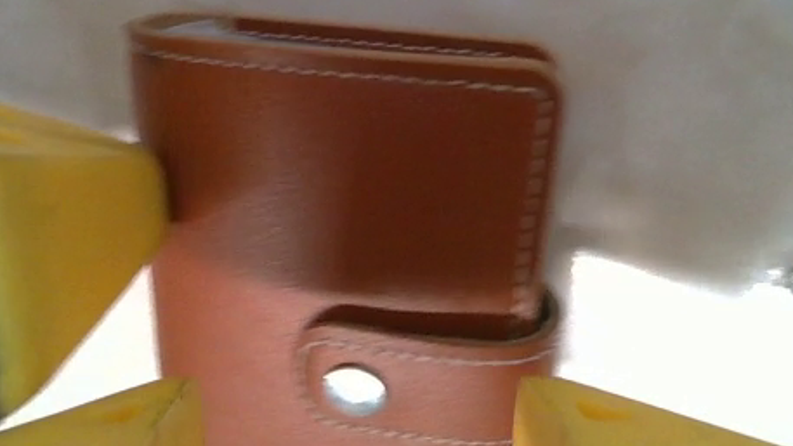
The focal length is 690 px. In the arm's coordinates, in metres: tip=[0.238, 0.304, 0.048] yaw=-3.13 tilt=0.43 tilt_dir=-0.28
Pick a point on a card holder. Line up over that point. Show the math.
Card holder: pixel (354, 249)
Spot straight below the gripper: (395, 352)
Error right in the picture ~ -0.007 m
Error up in the picture ~ 0.016 m
Picture right, in the arm's axes = (cos(yaw), sin(yaw)) = (cos(-3.13), sin(-3.13)) = (-1.000, -0.012)
Picture up, in the arm's axes = (-sin(yaw), cos(yaw)) = (0.012, -1.000)
Move = error right * picture right + error up * picture up = -0.007 * (-1.000, -0.012) + 0.016 * (0.012, -1.000) = (0.007, -0.016) m
Goal = tip + move = (0.238, 0.304) + (0.007, -0.016) = (0.245, 0.288) m
Distance to move = sqrt(0.007**2 + (-0.016)**2) = 0.017 m
Lined up already (within 0.02 m)? 0.017 < 0.02, so yes
